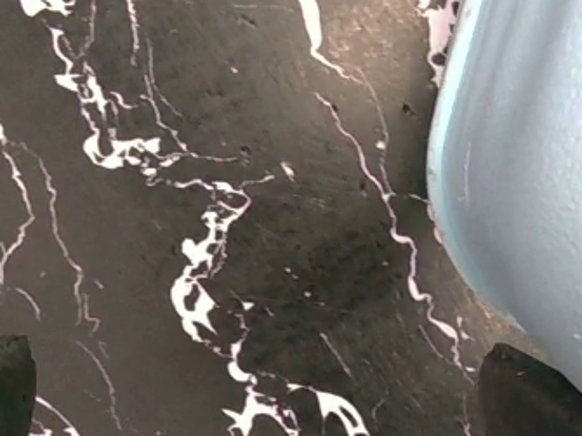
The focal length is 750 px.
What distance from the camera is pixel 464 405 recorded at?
29.9 cm

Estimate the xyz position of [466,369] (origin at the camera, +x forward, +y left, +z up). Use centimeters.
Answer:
(29.8, -7.0, -6.0)

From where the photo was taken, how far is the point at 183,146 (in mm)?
301

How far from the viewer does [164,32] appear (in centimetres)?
29.7

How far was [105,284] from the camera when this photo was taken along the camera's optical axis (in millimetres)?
309

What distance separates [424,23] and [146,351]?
0.561 ft

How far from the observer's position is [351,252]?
0.298m

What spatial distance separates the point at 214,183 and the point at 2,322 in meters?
0.111

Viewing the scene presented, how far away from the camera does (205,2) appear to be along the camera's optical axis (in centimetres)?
29.4

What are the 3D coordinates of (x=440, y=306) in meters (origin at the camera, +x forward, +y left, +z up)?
(0.296, -0.059, -0.035)

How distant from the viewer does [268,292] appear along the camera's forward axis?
0.303 m

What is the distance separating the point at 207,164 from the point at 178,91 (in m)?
0.031

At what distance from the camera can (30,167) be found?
0.308 meters

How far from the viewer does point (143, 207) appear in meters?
0.305

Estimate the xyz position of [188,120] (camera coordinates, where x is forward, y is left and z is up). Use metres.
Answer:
(0.299, 0.041, 0.038)

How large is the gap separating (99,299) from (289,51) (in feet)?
0.417

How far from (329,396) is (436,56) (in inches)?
5.52

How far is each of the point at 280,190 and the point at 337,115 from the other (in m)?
0.036
